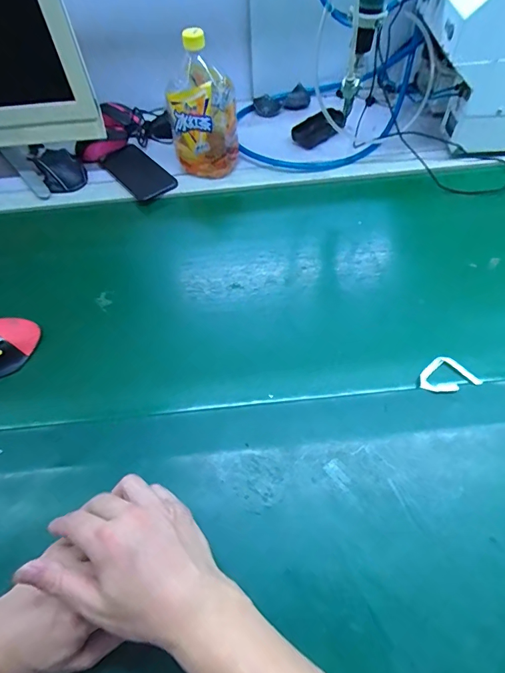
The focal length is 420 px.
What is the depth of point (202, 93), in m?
0.604
